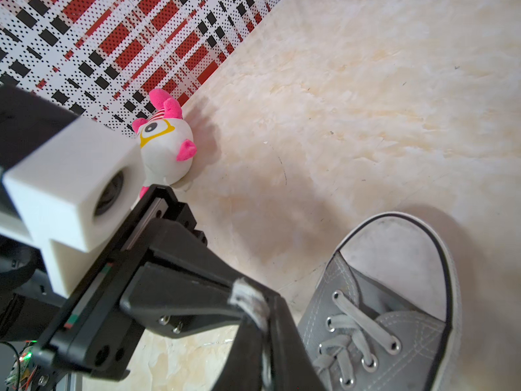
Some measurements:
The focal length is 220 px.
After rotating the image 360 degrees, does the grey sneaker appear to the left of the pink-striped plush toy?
no
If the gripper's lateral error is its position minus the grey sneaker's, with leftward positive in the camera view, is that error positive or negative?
positive
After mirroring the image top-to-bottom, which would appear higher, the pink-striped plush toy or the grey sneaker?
the grey sneaker
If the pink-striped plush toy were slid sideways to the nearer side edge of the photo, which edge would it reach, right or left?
left
